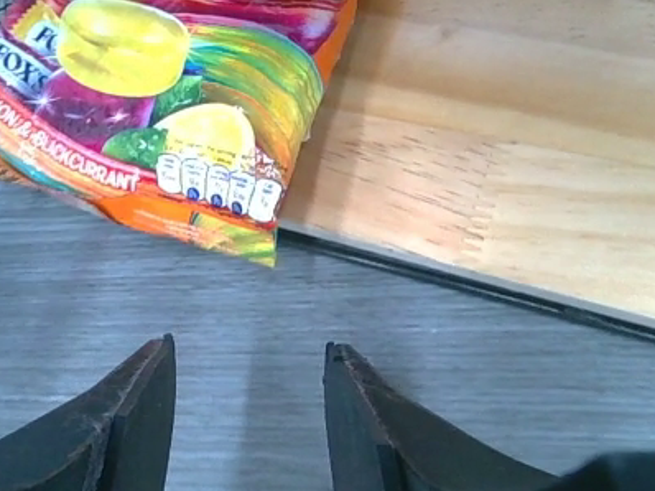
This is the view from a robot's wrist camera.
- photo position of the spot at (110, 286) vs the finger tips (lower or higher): higher
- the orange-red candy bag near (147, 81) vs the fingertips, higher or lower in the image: higher
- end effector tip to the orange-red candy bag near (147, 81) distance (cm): 9.5
